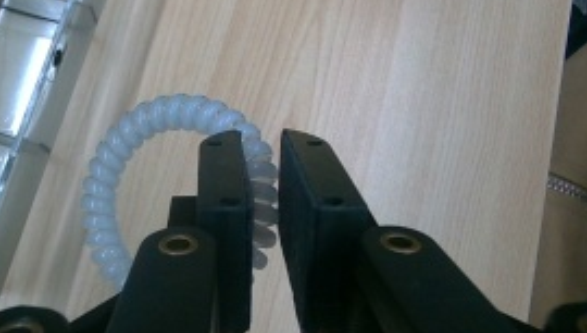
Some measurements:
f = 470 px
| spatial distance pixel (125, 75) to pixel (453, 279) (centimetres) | 17 |
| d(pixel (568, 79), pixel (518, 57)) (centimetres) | 6 |
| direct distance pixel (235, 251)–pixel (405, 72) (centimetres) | 17 |
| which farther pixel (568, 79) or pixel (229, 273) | pixel (568, 79) |
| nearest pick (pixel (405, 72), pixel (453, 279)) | pixel (453, 279) |
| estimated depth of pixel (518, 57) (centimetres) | 24 |
